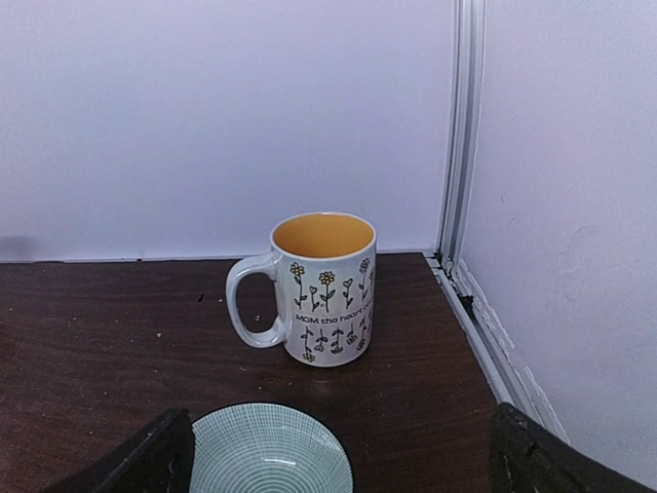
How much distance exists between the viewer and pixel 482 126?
0.405 metres

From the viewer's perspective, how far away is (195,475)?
0.560 feet

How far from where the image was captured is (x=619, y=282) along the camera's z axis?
0.645 feet

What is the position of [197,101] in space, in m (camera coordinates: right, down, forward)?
(-0.180, -0.189, 0.411)

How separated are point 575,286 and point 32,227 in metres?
0.795

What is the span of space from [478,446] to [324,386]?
0.461 feet

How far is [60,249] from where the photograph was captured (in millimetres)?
494

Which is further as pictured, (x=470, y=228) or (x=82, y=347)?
(x=470, y=228)

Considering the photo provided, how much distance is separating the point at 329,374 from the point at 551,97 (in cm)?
33.0

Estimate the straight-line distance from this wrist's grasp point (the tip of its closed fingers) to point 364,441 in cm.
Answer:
17.6

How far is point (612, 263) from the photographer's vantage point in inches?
8.09

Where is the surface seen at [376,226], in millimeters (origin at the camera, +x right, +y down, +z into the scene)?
(63, -26, 510)

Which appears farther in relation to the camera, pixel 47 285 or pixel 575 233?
pixel 47 285

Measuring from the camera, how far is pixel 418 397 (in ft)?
0.895

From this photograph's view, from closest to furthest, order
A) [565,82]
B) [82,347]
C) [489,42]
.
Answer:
[565,82] → [82,347] → [489,42]

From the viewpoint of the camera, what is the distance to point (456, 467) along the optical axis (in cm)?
21.0

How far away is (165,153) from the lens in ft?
1.442

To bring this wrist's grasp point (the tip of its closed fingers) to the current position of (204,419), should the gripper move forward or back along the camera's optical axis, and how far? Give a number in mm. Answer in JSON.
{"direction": "forward", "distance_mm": 97}

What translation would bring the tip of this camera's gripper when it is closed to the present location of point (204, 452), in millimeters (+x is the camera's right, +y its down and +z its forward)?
(-82, 75, 89)

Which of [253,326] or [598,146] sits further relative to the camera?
[253,326]

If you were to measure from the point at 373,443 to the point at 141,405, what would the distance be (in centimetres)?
20.3

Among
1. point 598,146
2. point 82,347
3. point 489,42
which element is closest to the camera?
point 598,146

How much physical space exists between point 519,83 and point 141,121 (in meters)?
0.480

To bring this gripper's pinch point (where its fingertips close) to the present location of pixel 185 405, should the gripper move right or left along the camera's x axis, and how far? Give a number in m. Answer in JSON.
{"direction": "left", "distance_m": 0.130}

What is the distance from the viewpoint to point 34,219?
465 mm

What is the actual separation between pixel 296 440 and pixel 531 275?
277 millimetres

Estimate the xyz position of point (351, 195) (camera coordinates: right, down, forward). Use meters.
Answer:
(0.025, -0.068, 0.484)
